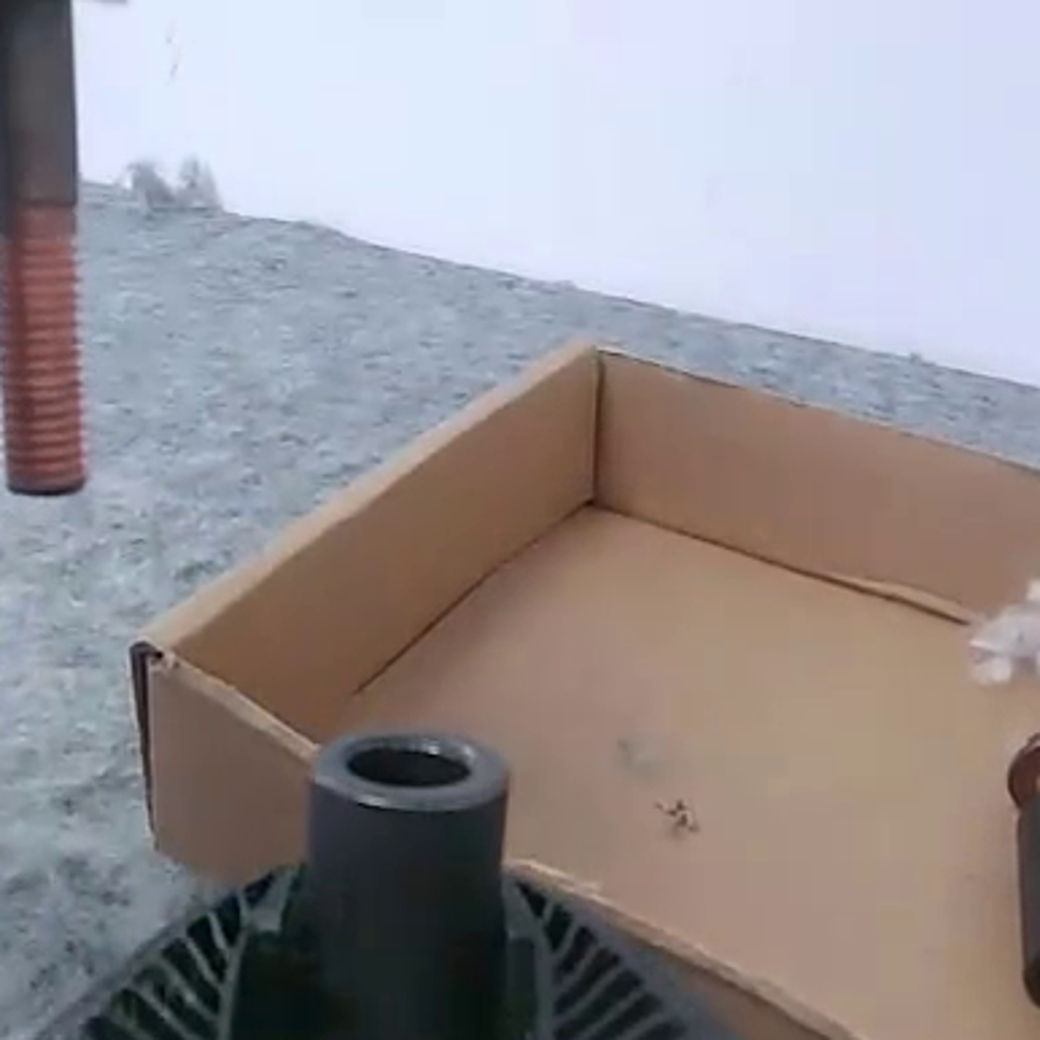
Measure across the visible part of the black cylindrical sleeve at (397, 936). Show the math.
Physical size ≈ 1.7 cm
Edge pixels: (307, 935), (501, 939)
Size in the image = √((501 − 307)² + (939 − 935)²) = 194 px
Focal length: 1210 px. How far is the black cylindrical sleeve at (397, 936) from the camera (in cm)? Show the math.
Depth = focal length × physical size / size in the image = 1210 × 1.7 / 194 = 10.6 cm
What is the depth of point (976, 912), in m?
0.198
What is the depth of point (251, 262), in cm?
45.2
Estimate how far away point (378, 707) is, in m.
0.231
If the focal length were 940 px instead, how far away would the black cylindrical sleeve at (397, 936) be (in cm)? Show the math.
Depth = focal length × physical size / size in the image = 940 × 1.7 / 194 = 8.2 cm
